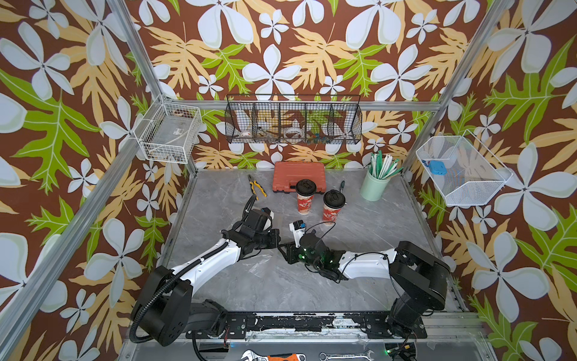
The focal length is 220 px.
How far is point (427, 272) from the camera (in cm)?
48.1
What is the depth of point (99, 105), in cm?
63.9
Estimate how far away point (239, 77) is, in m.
0.877
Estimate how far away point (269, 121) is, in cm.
100.1
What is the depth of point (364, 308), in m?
0.798
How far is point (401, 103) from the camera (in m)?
0.948
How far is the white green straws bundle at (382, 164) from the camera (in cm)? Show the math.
Endpoints: (368, 164), (397, 164)
Real size ≈ 12.7 cm
Apparent size = 397 - 368 = 29 px
Distance = focal length · real size / apparent size = 220 · 12.7 / 29 = 96.3 cm
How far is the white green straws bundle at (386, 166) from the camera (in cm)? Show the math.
Endpoints: (386, 154), (386, 178)
Real size ≈ 11.1 cm
Apparent size = 178 - 154 = 24 px
Distance = focal length · real size / apparent size = 220 · 11.1 / 24 = 101.8 cm
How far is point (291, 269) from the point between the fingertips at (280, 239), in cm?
13.5
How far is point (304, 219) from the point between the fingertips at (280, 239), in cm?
21.2
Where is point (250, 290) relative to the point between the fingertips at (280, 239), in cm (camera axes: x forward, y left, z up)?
-3.1, 11.1, -18.8
